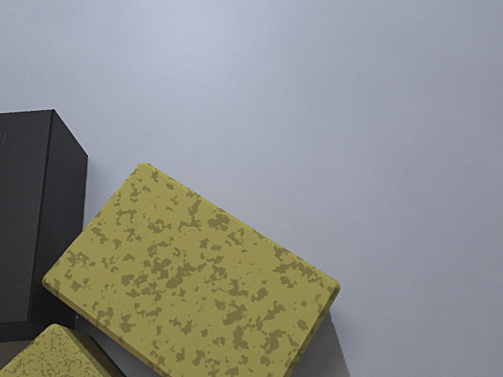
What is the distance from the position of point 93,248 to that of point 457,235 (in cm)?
16.1

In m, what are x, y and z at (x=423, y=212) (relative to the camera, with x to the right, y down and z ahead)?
(0.082, 0.011, 0.223)

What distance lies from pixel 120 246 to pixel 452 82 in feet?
0.63

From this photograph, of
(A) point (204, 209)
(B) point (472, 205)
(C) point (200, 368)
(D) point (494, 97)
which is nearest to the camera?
(C) point (200, 368)

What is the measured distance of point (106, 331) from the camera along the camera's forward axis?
0.17 metres

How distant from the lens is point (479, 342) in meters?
0.20

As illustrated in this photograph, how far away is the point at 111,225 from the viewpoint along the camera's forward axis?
0.18 meters

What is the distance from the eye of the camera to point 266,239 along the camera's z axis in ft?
0.58

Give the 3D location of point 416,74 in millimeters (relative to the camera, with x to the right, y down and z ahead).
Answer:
(90, -63, 255)

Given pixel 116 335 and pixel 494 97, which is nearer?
pixel 116 335

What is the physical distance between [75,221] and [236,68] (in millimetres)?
119

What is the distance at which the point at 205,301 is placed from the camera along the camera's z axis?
0.554ft

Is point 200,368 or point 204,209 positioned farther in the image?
point 204,209

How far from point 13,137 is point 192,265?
9.3cm

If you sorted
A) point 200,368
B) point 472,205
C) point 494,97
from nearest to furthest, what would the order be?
point 200,368, point 472,205, point 494,97

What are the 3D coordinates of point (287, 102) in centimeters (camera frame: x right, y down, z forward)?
(1.9, -4.6, 24.9)

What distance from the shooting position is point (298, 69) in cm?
25.8

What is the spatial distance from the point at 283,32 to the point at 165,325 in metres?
0.18

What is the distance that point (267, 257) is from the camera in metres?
0.17

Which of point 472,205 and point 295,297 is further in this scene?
point 472,205

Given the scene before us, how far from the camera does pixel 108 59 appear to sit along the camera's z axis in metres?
0.26

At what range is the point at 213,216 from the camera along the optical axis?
0.18m

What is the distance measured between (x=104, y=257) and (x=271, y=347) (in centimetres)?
7.0
